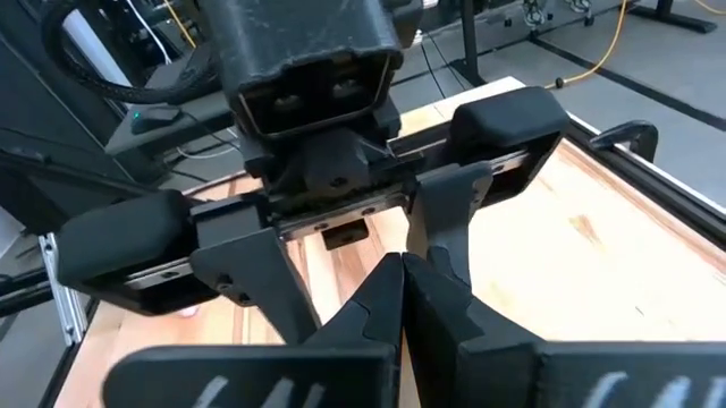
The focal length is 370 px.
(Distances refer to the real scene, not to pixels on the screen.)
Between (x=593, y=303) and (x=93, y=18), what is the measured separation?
3.58 m

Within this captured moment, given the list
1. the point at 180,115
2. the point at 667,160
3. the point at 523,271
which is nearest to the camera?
the point at 523,271

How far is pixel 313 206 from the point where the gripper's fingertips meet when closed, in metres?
0.05

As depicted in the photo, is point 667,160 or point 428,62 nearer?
point 667,160

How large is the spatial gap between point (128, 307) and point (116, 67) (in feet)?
11.19

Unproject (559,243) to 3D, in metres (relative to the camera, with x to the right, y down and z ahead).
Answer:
(0.208, 0.045, 0.405)

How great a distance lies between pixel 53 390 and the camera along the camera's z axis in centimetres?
42.7

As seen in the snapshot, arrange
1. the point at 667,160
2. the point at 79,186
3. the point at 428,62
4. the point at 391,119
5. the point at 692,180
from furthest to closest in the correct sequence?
the point at 428,62 > the point at 667,160 > the point at 692,180 > the point at 79,186 > the point at 391,119

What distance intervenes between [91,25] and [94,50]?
8.14 inches

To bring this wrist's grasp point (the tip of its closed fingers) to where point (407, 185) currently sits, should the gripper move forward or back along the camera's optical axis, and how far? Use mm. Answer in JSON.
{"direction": "forward", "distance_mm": 39}

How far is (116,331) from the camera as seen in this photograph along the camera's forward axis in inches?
18.69

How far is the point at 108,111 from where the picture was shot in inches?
99.34

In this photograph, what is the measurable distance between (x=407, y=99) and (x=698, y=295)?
2.54m

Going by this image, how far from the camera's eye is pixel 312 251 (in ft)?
1.62

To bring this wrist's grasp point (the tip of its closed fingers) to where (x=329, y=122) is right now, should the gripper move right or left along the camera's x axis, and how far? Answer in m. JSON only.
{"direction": "left", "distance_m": 0.026}

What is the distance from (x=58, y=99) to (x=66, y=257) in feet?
9.42

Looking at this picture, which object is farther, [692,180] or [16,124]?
[16,124]

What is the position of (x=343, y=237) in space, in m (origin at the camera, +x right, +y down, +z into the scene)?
(-0.013, 0.015, 0.163)

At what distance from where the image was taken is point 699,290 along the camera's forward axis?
33.0 centimetres

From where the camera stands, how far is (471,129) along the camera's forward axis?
145 mm

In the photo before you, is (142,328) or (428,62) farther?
(428,62)

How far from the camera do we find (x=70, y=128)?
2284mm

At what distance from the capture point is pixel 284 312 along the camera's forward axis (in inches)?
4.88

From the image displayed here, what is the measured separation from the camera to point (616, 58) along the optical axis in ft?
7.96

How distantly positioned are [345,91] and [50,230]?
570mm

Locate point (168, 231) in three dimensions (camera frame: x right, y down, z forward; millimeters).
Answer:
(-67, 10, 120)

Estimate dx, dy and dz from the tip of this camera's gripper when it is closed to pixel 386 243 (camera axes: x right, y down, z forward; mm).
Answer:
(8, 34, 365)
